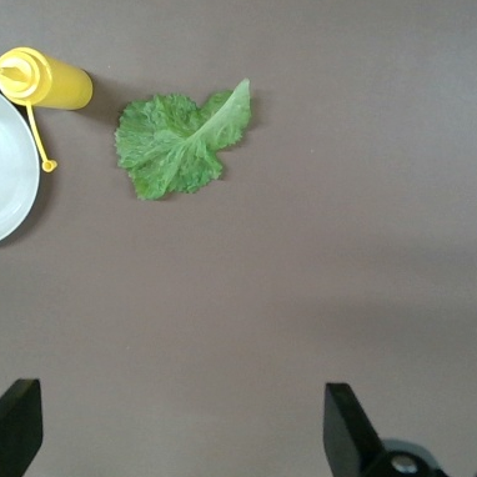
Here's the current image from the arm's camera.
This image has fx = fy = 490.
If the image were spun half a turn in its own plane, would the leaf lie to the left or right of the yellow squeeze bottle located at [34, 79]? Left
Reading the objects left to right like words in a sentence, does the leaf come before or after the yellow squeeze bottle located at [34, 79]? After
